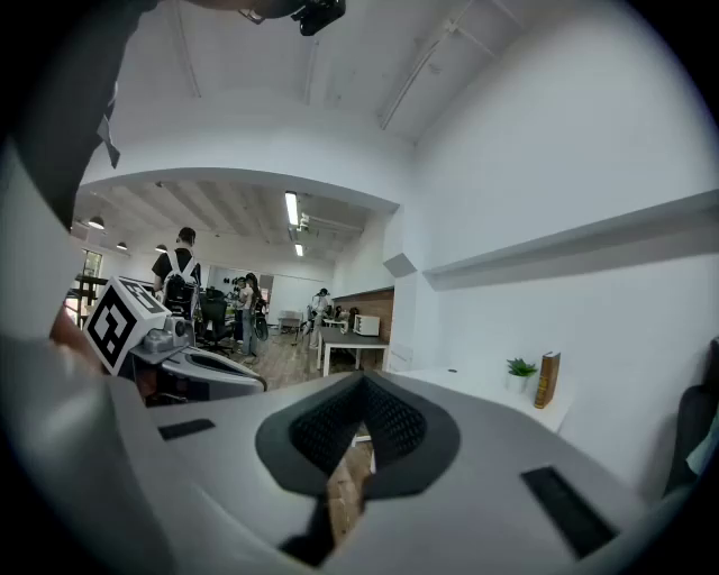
A string stretched from the spot at <437, 220> to the spot at <220, 323> would measure 3.29 m.
Along the camera's viewing axis, the spot at <437, 220> is 1.22 m out.
The picture puts the spot at <242, 273> at a depth of 5.21 m.
Along the camera's viewing axis, the spot at <220, 323> is 2.28 m out.
